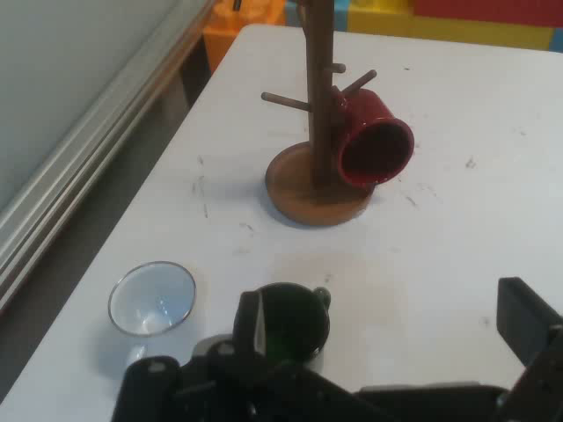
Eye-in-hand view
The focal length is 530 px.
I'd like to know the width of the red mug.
9.7 centimeters.
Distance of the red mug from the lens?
71.3 centimeters.
